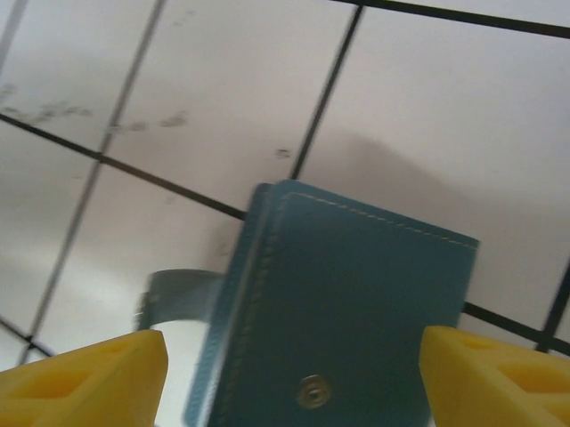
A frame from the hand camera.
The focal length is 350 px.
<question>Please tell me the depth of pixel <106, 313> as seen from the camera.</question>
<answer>Roughly 0.16 metres</answer>
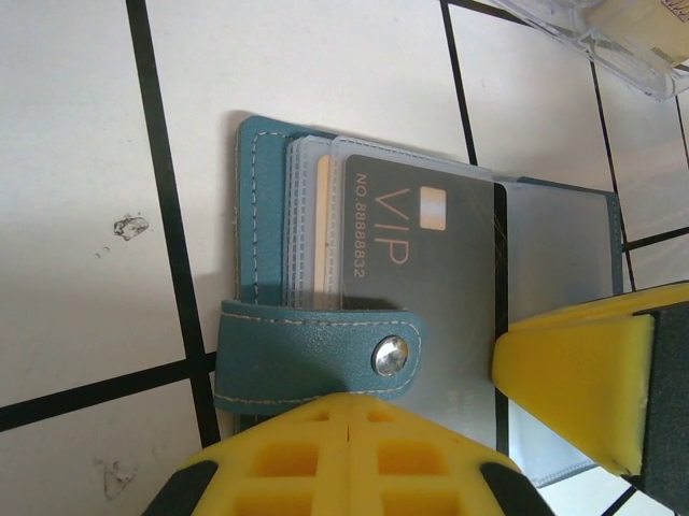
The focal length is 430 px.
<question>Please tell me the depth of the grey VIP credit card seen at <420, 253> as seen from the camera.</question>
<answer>Roughly 0.11 metres</answer>
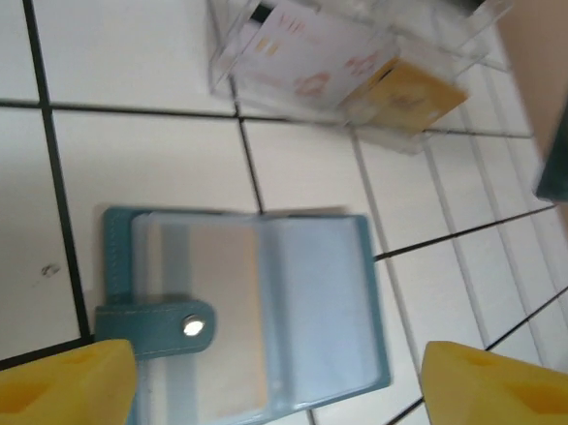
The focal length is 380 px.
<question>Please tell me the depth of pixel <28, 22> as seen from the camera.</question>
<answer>Roughly 0.16 metres</answer>
